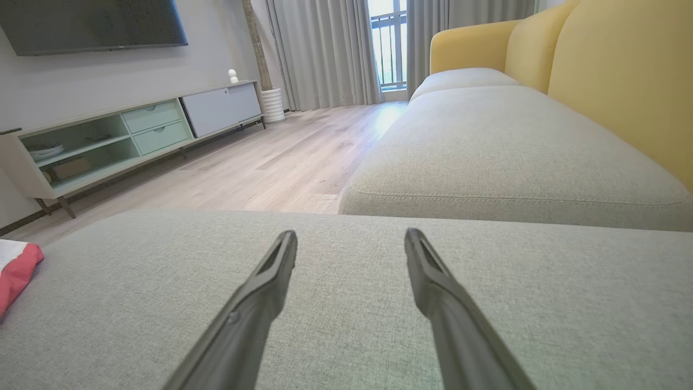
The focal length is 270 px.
How far away from the viewer does the wooden floor at pixel <271, 162> sit? [metres] Round it. -> 1.8 m or so.
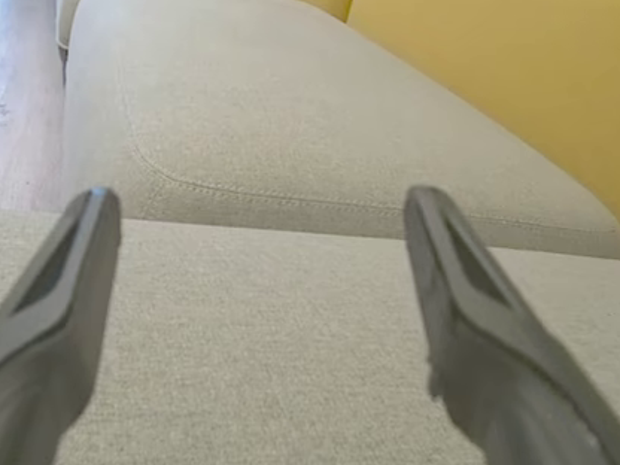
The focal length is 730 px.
How far away from the viewer does pixel <280, 8> sit? [metres] Round it. -> 1.4 m or so.
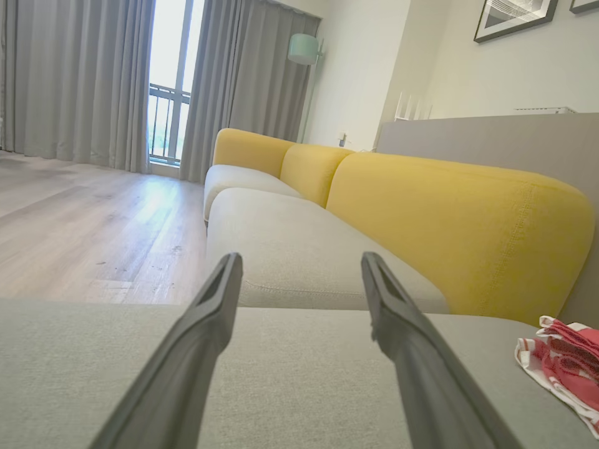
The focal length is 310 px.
How far away from the viewer does pixel <392, 229> sit? [metres] Round it. -> 1.1 m or so.
